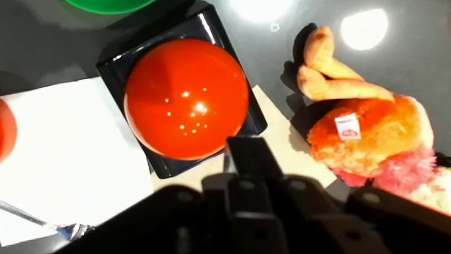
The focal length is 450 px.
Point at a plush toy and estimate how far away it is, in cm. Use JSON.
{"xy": [371, 138], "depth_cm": 35.9}
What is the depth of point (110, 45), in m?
0.39
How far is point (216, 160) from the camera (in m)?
0.43
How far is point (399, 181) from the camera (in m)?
0.36
